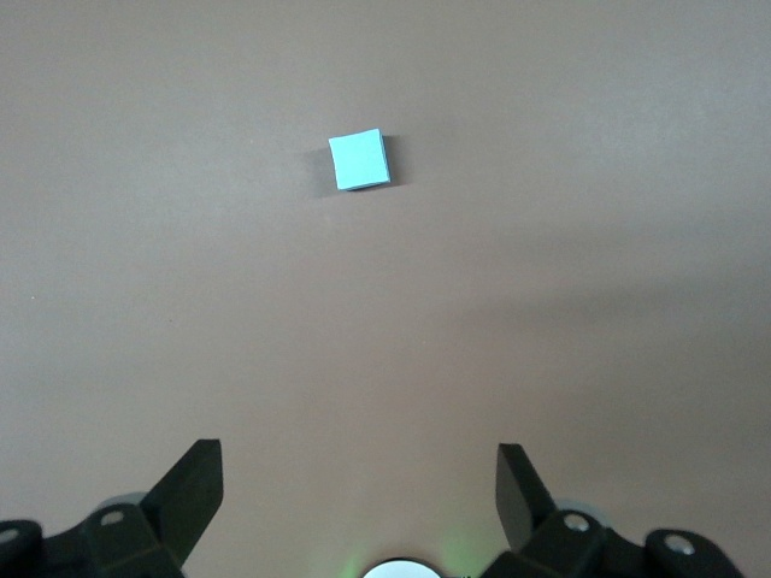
how wide the blue block is?
A. 3.9 cm B. 5.8 cm
B.
Find the depth of the blue block.
A. 115.1 cm B. 53.3 cm C. 248.5 cm
B.
